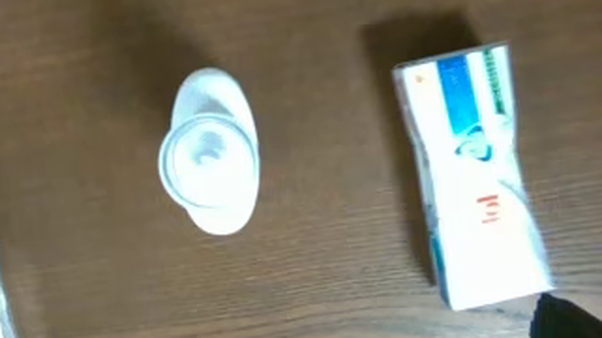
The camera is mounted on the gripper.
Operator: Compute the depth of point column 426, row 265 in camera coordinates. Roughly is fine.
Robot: about 34 cm
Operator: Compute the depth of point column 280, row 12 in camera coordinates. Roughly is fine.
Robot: about 31 cm
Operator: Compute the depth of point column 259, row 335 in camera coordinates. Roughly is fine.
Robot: about 33 cm
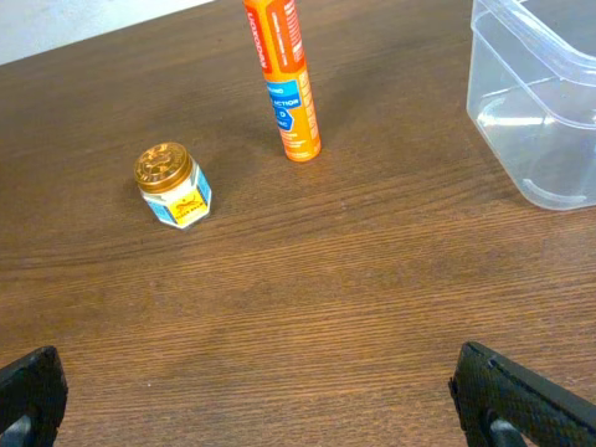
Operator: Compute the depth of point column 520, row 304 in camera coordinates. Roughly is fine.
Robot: about 21 cm
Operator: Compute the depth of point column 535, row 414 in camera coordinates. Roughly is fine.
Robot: about 7 cm
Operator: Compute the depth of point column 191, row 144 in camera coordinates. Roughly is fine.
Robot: about 35 cm
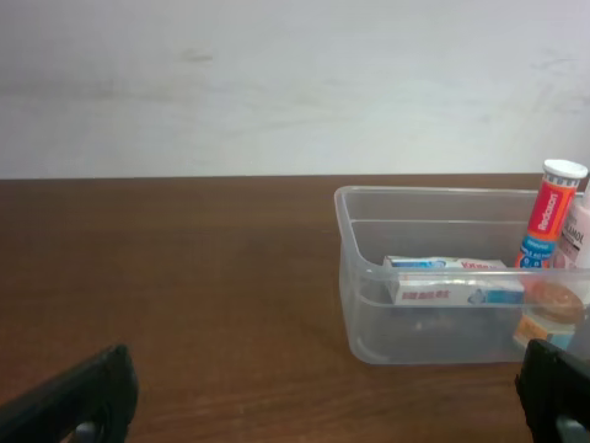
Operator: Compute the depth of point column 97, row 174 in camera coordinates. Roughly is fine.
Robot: about 61 cm
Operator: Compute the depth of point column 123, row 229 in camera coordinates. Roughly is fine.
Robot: about 48 cm
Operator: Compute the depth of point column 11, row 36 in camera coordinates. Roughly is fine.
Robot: about 52 cm
